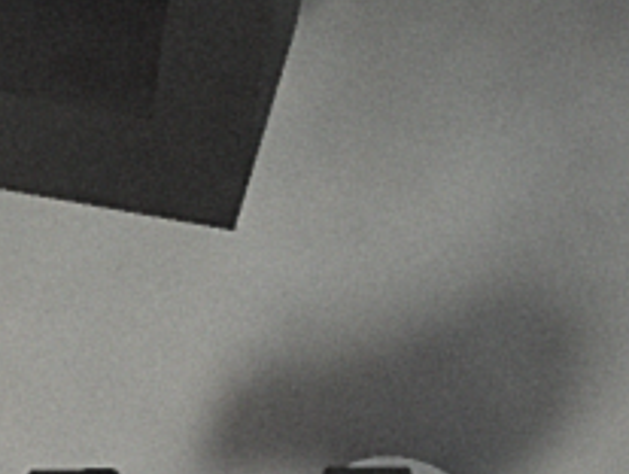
- what is distance of the spot at pixel (563,53) to the camera
Answer in cm.
- 10.4 cm
- camera to the spot at pixel (132,360) distance pls
Answer in cm.
- 11.8 cm
- From where this photo was taken, how far away is the spot at pixel (411,217) in cm?
- 11.1 cm
- Tell me if the spot at pixel (557,226) is beyond 5.3 cm from the camera. Write 1 for yes and 0 for no.
- 1
- depth from camera for the spot at pixel (399,180)
Answer in cm.
- 10.9 cm
- What is the distance between the camera and the spot at pixel (578,89) in cm?
- 10.5 cm
